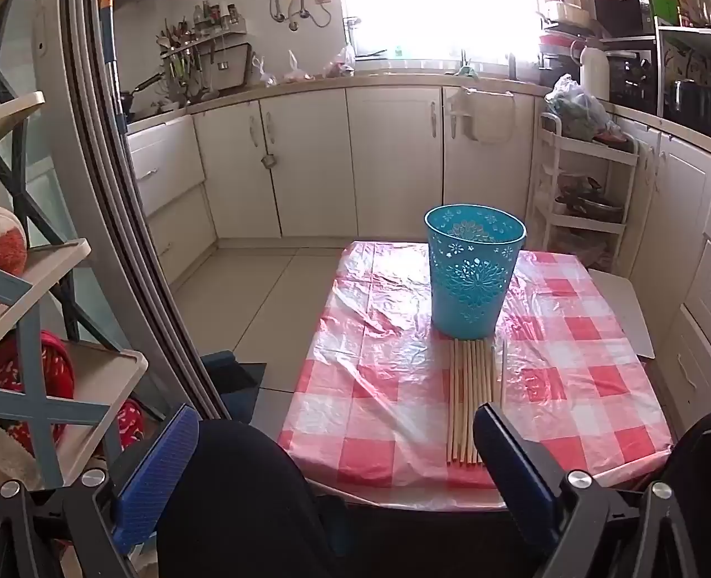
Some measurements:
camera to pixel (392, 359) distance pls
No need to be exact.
44 centimetres
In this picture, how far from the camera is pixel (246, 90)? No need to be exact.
153 centimetres
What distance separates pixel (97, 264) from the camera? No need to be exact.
38 centimetres
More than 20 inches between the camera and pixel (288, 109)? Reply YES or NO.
YES
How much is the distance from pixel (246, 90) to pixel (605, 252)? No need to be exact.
186 centimetres
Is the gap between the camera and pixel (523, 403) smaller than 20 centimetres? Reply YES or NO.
NO
